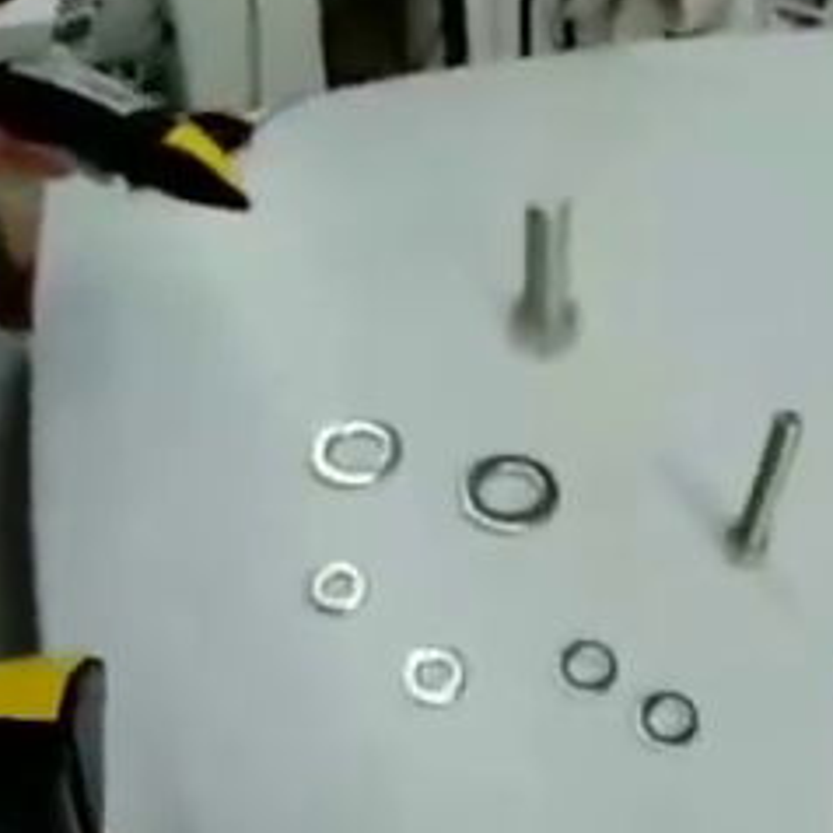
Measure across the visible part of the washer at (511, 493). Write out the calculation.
Real span ≈ 3.4 cm
Edge pixels: (463, 493), (558, 493)
Span in pixels = 558 − 463 = 95 px
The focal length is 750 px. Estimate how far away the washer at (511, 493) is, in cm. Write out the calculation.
Distance from the camera = focal length × real span / span in pixels = 750 × 3.4 / 95 = 26.8 cm
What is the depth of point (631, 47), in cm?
73.9
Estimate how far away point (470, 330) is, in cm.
34.4
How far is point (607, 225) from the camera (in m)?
0.418
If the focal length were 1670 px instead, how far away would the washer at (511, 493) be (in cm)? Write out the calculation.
Distance from the camera = focal length × real span / span in pixels = 1670 × 3.4 / 95 = 59.8 cm
